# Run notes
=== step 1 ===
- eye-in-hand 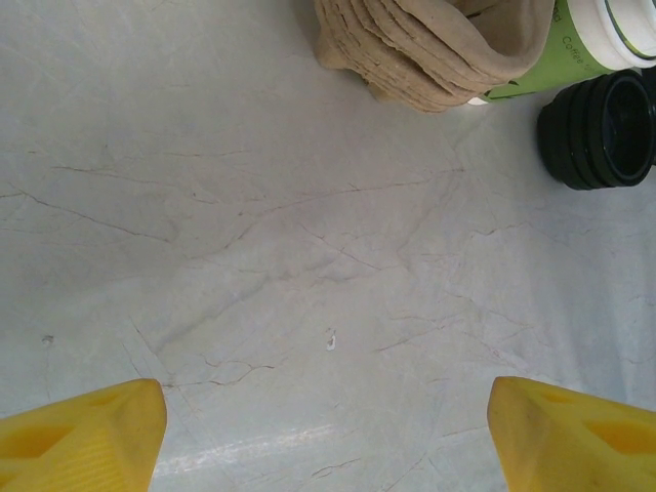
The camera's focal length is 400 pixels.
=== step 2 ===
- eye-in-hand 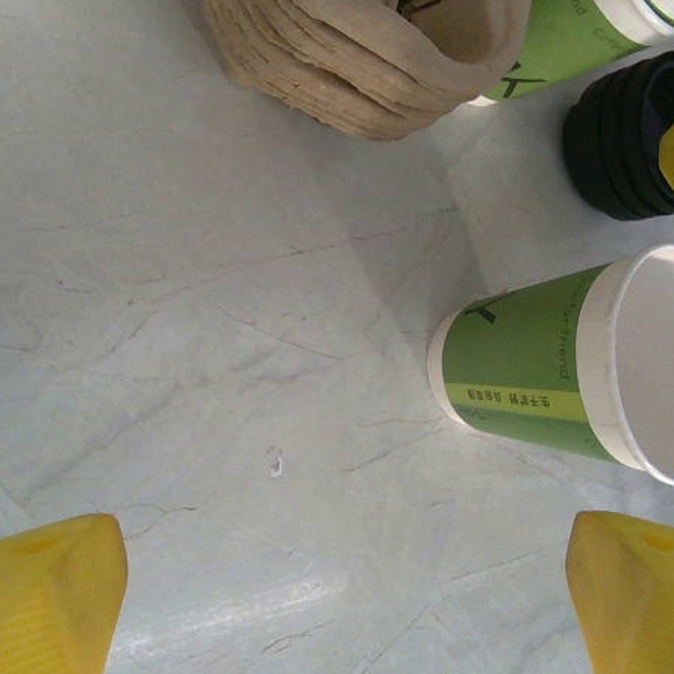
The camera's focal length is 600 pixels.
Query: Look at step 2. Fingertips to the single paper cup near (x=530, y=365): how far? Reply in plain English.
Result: 155 millimeters.
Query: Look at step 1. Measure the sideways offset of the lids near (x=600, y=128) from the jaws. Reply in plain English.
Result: 204 millimeters right, more or less.
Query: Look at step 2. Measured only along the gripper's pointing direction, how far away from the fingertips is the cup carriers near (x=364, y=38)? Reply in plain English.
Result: Around 132 millimeters to go.
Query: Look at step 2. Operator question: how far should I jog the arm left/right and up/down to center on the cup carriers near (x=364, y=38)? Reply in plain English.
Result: Roughly 7 millimeters right and 70 millimeters up.
